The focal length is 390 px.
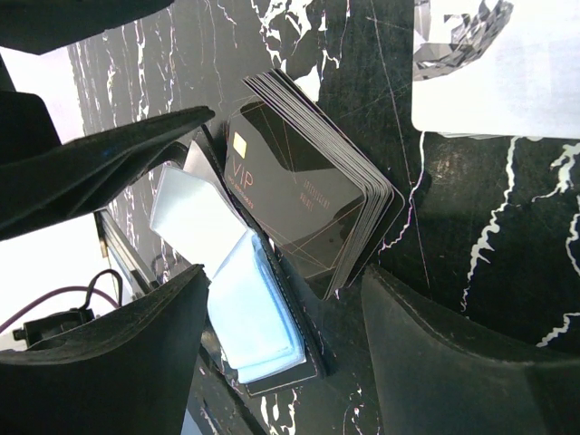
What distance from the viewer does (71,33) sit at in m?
0.166

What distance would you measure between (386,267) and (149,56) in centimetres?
25.7

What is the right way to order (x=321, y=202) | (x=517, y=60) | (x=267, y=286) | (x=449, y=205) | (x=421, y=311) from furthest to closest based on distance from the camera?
(x=267, y=286), (x=321, y=202), (x=449, y=205), (x=421, y=311), (x=517, y=60)

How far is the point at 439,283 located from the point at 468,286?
10 mm

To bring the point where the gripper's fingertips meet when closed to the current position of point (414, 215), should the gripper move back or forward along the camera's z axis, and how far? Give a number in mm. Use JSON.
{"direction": "back", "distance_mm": 21}

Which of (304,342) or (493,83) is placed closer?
(493,83)

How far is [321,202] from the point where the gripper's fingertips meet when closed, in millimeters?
31

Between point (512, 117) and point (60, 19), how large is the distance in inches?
6.42

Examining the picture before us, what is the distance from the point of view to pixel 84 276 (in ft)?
2.486

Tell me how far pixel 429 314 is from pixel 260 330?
144mm

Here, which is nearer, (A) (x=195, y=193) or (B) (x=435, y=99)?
(B) (x=435, y=99)

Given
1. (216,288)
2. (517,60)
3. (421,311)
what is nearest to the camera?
(517,60)

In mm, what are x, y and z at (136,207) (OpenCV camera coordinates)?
(-183, -11, 467)

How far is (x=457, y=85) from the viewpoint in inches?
3.39

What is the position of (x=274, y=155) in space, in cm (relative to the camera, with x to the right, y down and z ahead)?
(-0.6, -2.5, 15.7)

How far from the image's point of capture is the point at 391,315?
0.107 meters

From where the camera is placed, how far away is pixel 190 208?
23.9 cm

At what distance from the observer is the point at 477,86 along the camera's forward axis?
0.272 ft

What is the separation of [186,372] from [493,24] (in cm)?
11.8

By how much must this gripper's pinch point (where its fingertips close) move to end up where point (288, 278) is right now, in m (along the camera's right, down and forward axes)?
(0.002, 0.011, 0.056)

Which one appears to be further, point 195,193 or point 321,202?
point 195,193

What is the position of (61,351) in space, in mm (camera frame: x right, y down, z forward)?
(-40, 23, 67)

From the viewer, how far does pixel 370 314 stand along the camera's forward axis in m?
0.135

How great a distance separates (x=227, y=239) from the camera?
23.8 cm

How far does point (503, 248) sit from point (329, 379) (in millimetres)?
120

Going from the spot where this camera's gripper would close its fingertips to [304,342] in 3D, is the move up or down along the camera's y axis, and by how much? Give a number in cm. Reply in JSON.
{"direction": "down", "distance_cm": 4.2}

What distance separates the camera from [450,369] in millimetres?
68
